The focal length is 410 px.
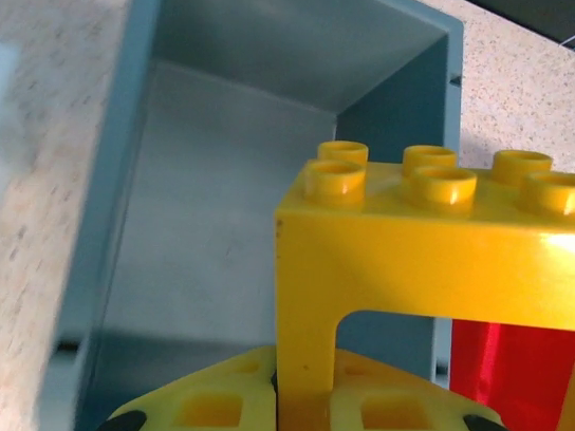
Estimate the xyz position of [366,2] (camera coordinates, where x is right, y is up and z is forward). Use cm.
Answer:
(3.7, 9.9, 19.0)

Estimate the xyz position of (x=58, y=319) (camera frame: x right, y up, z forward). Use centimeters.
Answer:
(-7.0, -3.2, 12.6)

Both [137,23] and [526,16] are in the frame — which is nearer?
[137,23]

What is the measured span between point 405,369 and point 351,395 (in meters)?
0.128

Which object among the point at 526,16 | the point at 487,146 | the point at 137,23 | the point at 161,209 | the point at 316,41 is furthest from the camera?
the point at 526,16

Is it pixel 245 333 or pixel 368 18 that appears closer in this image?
pixel 368 18

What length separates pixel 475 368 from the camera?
0.240m

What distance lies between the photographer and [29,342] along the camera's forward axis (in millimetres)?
216

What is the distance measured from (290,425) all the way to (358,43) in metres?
0.200

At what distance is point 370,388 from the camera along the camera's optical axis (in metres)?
0.069

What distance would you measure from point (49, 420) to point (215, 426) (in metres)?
0.082

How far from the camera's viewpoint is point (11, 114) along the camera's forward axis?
0.750 ft

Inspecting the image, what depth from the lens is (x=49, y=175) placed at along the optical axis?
231mm

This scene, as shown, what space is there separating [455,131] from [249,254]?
0.460ft

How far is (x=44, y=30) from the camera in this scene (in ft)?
0.791

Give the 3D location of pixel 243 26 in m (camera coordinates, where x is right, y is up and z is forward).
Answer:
(-0.023, 0.099, 0.215)

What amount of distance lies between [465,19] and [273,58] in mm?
238

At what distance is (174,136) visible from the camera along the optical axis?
0.835ft

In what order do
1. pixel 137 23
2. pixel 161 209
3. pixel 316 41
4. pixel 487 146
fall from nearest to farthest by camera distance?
pixel 137 23 → pixel 316 41 → pixel 161 209 → pixel 487 146

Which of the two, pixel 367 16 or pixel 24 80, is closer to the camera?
pixel 367 16

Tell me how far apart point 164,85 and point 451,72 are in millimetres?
166

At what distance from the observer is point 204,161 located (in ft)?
0.853

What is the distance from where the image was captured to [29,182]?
0.744 ft
